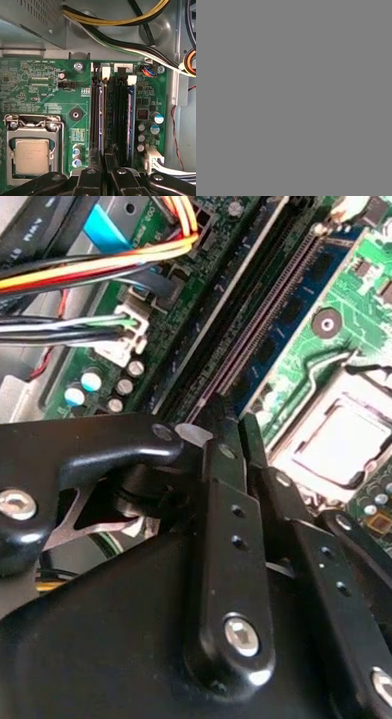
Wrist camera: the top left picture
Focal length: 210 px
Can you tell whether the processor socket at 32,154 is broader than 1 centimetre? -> yes
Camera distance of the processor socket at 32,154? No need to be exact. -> I'd say 18 centimetres.
